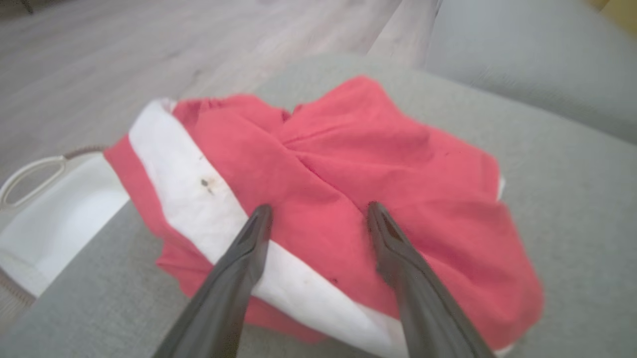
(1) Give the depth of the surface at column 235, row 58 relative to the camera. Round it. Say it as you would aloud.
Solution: ninety-five centimetres
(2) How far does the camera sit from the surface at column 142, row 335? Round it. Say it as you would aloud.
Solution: eleven centimetres
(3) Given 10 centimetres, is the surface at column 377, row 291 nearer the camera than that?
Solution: yes
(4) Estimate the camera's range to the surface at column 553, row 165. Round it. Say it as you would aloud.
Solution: nineteen centimetres
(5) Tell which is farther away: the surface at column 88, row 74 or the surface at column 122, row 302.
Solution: the surface at column 88, row 74
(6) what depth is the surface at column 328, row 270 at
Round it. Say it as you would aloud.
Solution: nine centimetres
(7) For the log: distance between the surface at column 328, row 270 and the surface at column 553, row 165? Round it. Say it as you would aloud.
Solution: twenty-two centimetres
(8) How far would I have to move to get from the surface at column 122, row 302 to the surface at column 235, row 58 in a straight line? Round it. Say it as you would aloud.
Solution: one hundred four centimetres
